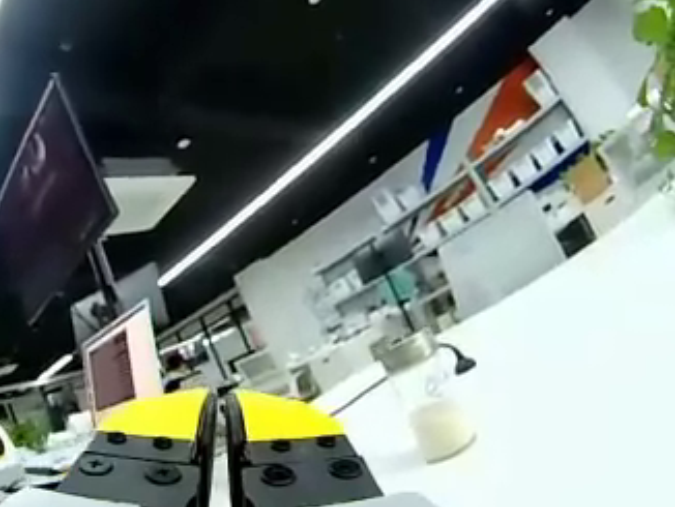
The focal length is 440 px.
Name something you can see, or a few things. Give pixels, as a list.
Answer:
- table [642, 381]

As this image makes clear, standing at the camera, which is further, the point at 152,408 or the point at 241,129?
the point at 241,129

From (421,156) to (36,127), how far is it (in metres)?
5.258

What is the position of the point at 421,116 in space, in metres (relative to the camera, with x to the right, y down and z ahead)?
(1.068, -1.594, 5.064)

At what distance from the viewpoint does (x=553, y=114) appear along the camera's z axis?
14.834 feet

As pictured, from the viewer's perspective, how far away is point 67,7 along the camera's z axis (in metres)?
1.768

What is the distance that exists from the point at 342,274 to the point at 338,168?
4.322ft

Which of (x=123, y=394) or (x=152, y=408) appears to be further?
(x=123, y=394)

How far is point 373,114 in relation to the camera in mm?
4589

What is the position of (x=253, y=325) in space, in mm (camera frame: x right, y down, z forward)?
(-1023, 921, 5389)

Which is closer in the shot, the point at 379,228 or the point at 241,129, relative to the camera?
the point at 241,129

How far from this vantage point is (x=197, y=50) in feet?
8.660

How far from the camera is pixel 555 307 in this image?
70.0cm

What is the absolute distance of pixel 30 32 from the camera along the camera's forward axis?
1750 millimetres

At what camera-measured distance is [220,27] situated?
2.561 meters

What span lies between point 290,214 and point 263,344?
1.689 metres

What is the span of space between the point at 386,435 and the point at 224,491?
0.240 metres

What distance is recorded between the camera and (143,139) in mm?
3150
